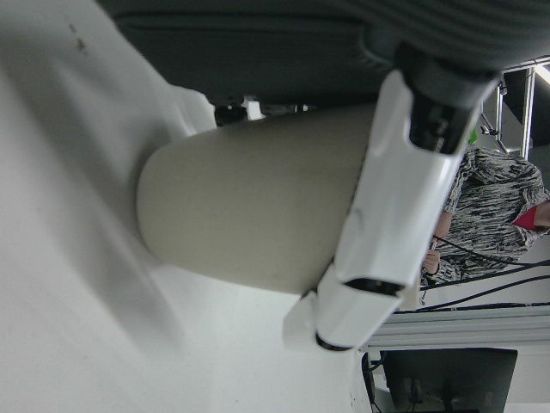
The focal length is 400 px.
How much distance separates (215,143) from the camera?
131 mm

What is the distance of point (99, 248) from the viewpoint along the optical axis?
0.14 meters

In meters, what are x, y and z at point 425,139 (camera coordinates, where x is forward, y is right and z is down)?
(0.073, 0.028, -0.012)

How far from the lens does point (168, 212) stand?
139mm

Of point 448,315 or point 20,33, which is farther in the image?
point 448,315

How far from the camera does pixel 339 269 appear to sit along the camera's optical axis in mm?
92

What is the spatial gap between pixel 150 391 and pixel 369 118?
132 millimetres

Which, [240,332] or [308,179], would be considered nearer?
[308,179]

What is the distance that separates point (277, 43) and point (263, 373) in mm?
247

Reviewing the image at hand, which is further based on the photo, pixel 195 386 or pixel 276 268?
pixel 195 386

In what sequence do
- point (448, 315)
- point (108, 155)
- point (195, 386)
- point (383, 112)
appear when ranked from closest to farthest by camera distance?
1. point (383, 112)
2. point (108, 155)
3. point (195, 386)
4. point (448, 315)

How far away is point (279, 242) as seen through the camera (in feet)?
0.37

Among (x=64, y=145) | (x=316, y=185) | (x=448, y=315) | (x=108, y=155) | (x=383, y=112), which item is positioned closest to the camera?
(x=383, y=112)

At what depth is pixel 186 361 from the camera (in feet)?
0.60

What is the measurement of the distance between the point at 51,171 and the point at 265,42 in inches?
3.40

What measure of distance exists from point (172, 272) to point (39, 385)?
0.08m

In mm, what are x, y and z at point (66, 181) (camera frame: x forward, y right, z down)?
(130, -69, -8)

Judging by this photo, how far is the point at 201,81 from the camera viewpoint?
0.10m

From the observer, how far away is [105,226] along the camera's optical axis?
144 millimetres

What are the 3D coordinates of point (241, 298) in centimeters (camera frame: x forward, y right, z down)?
(25.5, -2.3, 6.0)

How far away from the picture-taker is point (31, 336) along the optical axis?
0.361 ft
